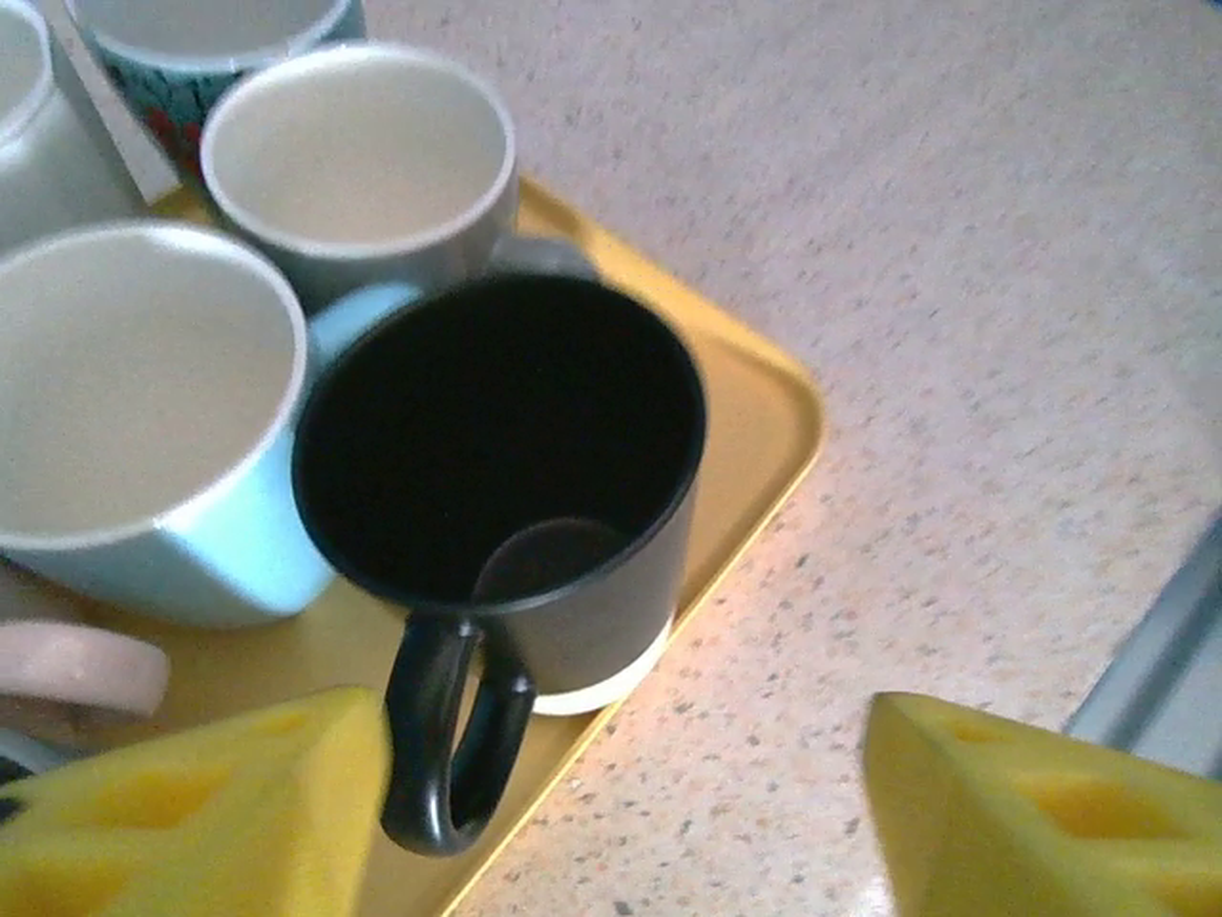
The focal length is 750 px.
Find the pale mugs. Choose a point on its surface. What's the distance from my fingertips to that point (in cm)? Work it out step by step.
Where the fingertips would meet: pixel (621, 730), depth: about 9.3 cm
Pale mugs: pixel (134, 409), depth: about 19.7 cm
Forward = object depth - fingertip depth = 19.7 - 9.3 = 10.4 cm
Right of the fingertips: about -12.9 cm
Down from the fingertips: about -4.7 cm
Distance = sqrt(forward^2 + right^2 + down^2) = sqrt(10.4^2 + (-12.9)^2 + (-4.7)^2) = 17.2 cm
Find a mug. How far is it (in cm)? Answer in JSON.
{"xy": [611, 602], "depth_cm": 14.7}
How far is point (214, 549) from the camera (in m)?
0.161
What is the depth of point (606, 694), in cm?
20.7
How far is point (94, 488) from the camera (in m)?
0.190
